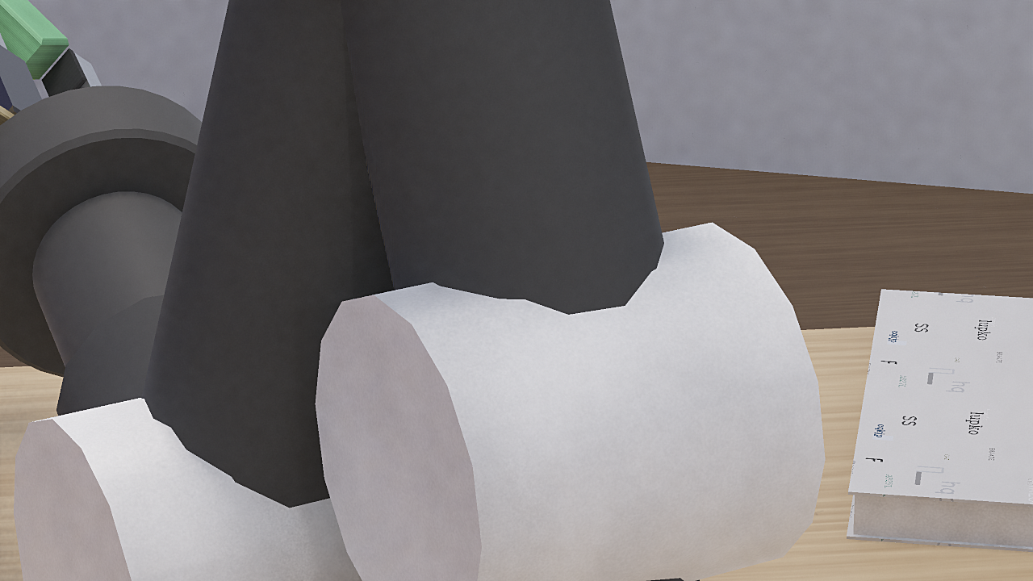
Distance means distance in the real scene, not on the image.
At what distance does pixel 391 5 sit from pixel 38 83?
267.5cm

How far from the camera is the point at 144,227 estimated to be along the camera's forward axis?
3.101ft

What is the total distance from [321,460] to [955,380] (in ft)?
1.214

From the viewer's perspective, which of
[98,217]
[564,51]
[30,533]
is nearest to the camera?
[564,51]

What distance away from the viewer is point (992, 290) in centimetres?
298.6

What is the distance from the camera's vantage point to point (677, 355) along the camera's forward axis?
768mm

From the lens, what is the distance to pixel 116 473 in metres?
0.818

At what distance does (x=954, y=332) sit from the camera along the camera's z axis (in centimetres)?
117.8

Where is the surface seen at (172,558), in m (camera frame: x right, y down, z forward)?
(-0.082, 0.064, 0.813)

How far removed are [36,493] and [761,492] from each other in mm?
194

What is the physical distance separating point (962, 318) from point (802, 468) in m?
0.419

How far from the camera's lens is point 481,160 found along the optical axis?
2.516ft

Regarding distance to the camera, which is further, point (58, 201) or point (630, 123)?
point (58, 201)

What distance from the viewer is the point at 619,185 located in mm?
778

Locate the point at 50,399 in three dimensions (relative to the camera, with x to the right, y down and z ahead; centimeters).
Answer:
(-16.0, 3.7, 117.0)

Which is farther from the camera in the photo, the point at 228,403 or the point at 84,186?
the point at 84,186

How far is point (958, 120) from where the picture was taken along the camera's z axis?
319.0 centimetres

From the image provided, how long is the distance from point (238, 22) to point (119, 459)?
0.359ft

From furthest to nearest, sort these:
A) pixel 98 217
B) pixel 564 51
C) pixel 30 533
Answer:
pixel 98 217 > pixel 30 533 > pixel 564 51

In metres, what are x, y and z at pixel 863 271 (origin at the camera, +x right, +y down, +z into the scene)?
(0.308, -0.017, 3.027)

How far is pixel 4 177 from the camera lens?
95.5 centimetres

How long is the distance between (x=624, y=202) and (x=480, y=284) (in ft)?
0.128

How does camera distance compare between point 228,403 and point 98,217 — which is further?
point 98,217
